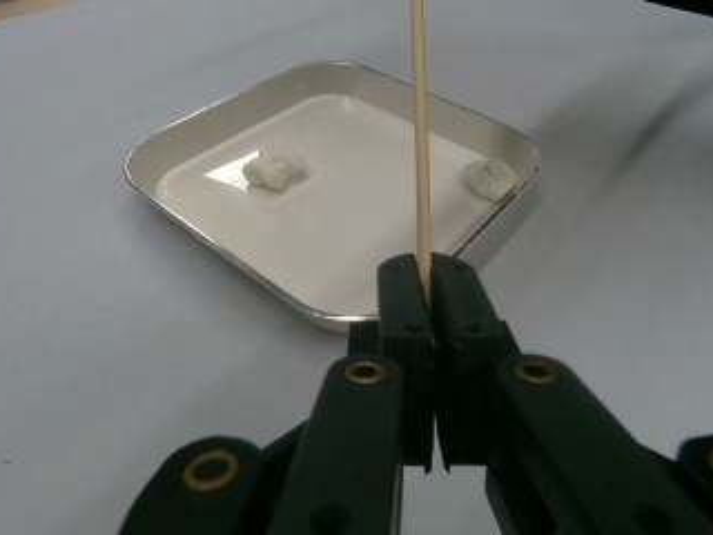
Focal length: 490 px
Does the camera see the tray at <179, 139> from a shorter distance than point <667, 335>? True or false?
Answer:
False
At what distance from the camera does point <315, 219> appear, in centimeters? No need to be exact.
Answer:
22 cm
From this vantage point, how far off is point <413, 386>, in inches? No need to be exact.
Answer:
3 in
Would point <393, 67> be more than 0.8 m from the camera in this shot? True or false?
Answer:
False
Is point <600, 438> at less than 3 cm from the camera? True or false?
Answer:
False
